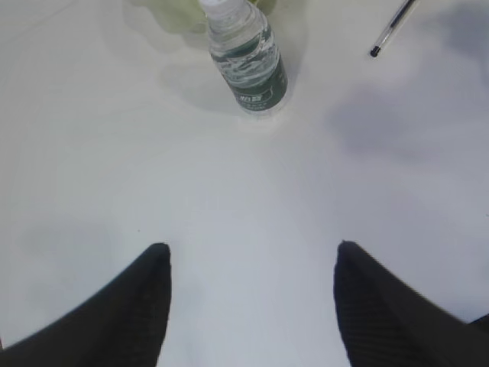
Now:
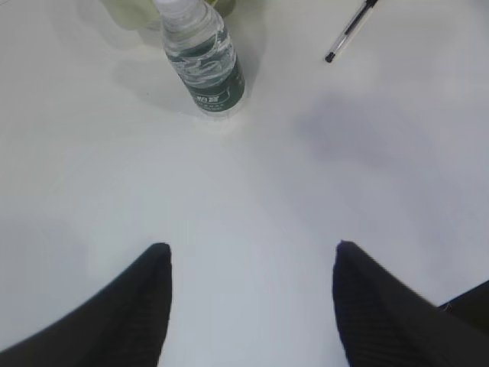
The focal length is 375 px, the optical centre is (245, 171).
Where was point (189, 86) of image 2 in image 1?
[232, 86]
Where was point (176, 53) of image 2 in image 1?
[221, 54]
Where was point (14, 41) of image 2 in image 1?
[68, 49]
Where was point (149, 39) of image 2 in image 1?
[193, 42]
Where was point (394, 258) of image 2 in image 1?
[446, 259]
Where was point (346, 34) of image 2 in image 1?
[392, 27]
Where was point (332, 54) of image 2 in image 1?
[377, 48]
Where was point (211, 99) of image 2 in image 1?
[254, 99]
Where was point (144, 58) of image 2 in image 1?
[188, 61]
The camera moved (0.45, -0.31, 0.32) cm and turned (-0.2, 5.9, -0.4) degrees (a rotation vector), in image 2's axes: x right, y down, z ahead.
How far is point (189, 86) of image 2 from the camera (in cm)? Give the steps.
In image 1: (232, 86)
Lens distortion: small
Without the rotation = (232, 86) rotated by (0.2, -5.9, 0.4) degrees = (194, 84)
Disparity in x = 194 − 189 = 5 px, too small to triangulate
Depth ≈ 35.4 cm
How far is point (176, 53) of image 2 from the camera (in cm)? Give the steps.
In image 1: (221, 54)
Lens distortion: small
Without the rotation = (221, 54) rotated by (0.2, -5.9, 0.4) degrees = (183, 51)
Disparity in x = 183 − 176 = 7 px, too small to triangulate
Depth ≈ 30.5 cm
